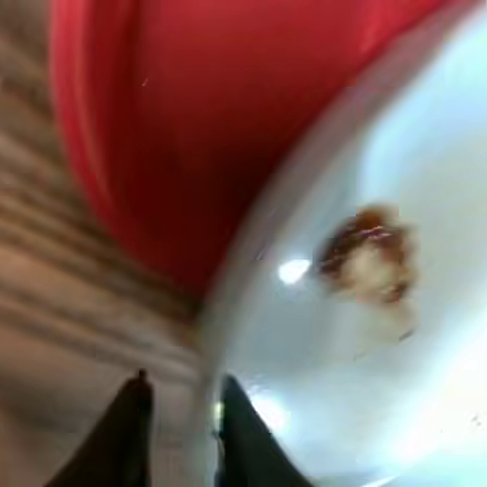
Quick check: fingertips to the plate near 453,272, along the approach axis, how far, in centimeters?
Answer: approximately 4 cm
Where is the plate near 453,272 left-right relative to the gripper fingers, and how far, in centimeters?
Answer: 8 cm right
